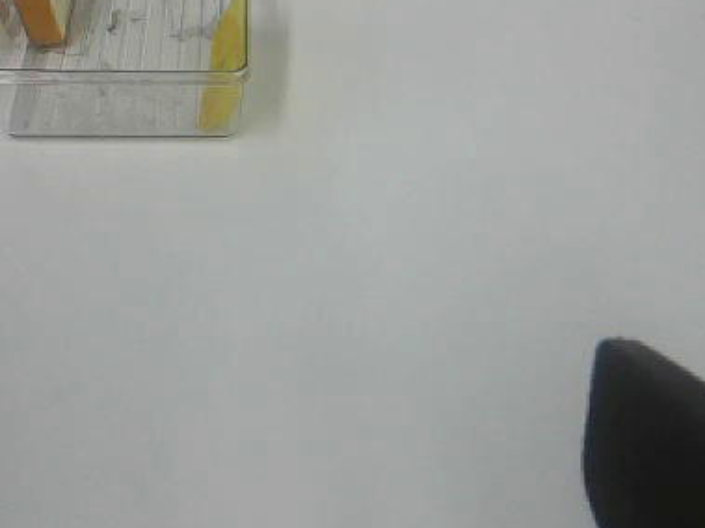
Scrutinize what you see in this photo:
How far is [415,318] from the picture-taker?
16.07 inches

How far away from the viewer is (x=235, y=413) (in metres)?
0.374

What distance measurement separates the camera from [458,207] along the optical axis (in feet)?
1.468

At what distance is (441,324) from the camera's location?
0.408m

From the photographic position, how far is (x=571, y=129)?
0.484 metres

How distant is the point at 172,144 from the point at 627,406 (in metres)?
0.370

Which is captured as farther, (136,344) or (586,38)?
(586,38)

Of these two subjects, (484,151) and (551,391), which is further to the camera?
(484,151)

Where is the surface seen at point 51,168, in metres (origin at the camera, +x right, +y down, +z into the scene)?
(-0.146, -0.046, 0.440)

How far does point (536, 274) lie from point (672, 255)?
0.064m

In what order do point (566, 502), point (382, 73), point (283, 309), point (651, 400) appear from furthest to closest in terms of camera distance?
point (382, 73), point (283, 309), point (566, 502), point (651, 400)

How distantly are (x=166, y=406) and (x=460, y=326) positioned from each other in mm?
128

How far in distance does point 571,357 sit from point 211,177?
182 millimetres

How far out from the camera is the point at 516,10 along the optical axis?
538 millimetres

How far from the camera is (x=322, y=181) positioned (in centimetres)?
45.0

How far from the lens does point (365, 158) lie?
46.1 centimetres

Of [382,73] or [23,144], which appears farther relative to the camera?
[382,73]

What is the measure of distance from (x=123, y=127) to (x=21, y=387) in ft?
0.467

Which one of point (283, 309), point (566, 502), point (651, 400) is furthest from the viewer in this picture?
point (283, 309)

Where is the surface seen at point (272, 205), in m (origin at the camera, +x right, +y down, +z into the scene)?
(-0.038, -0.028, 0.439)

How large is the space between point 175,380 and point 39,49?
0.710 ft

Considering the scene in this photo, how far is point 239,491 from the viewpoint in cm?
35.6

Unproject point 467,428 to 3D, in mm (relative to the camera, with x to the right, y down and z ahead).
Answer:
(44, 64, 380)
